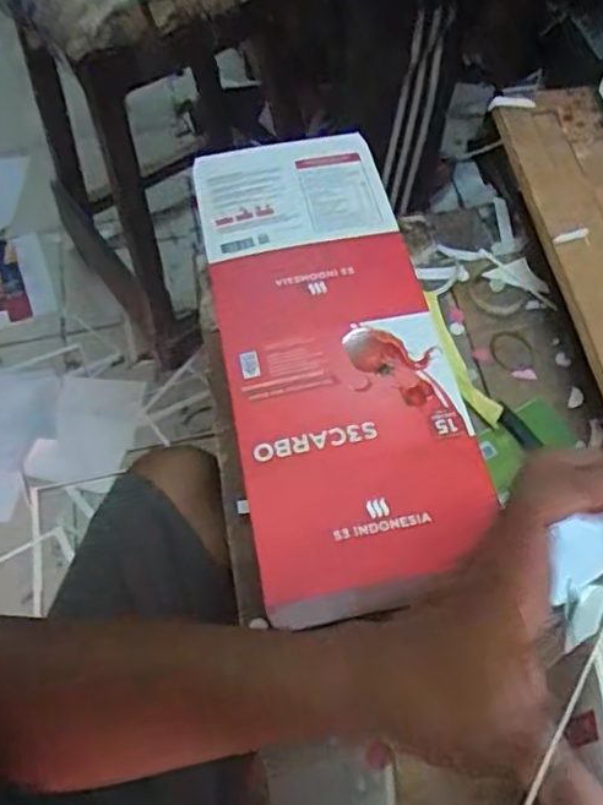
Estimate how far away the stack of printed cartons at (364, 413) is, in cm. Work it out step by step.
Opposite edges: (314, 137), (392, 607)
Real size: about 32.6 cm
Size in pixels = sqrt((392 - 314)^2 + (607 - 137)^2) = 476 px
Focal length: about 740 px
Depth = focal length * real size / size in pixels = 740 * 32.6 / 476 = 50.7 cm
